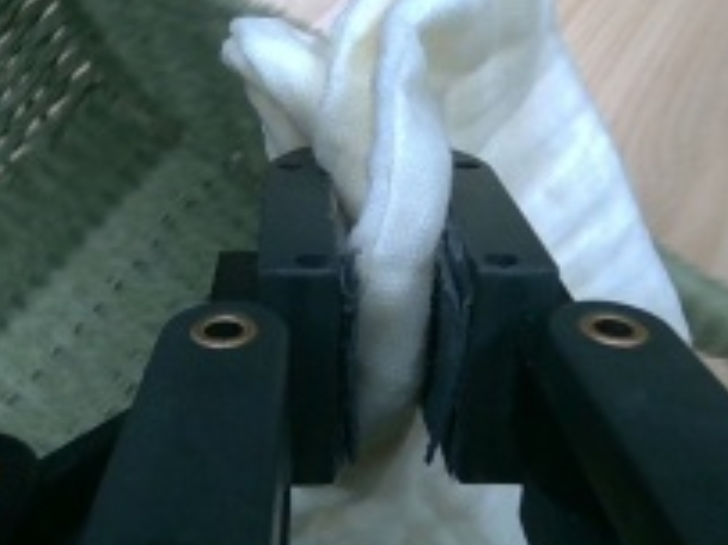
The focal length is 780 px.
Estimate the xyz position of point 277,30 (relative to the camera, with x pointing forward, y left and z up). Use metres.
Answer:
(0.118, 0.013, 0.037)

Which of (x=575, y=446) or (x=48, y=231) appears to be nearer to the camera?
(x=575, y=446)

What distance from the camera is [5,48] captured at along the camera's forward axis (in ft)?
0.749

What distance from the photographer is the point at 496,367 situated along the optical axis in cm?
8.6

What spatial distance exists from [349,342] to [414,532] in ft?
0.120

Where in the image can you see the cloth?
[432, 98]

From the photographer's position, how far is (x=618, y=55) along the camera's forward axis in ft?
0.976

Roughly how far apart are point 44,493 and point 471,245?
0.049m

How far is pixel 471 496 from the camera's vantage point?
0.114 meters

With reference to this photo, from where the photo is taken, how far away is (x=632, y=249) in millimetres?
139

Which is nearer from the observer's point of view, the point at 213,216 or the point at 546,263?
the point at 546,263

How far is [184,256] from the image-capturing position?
0.867ft

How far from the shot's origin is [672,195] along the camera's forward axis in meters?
0.279

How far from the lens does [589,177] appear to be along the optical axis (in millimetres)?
135

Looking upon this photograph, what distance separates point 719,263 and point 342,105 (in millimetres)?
210

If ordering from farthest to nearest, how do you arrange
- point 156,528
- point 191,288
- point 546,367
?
1. point 191,288
2. point 546,367
3. point 156,528

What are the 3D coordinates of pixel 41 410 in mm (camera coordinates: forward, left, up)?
(246, 104, -44)

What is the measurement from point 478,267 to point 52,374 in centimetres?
20.5
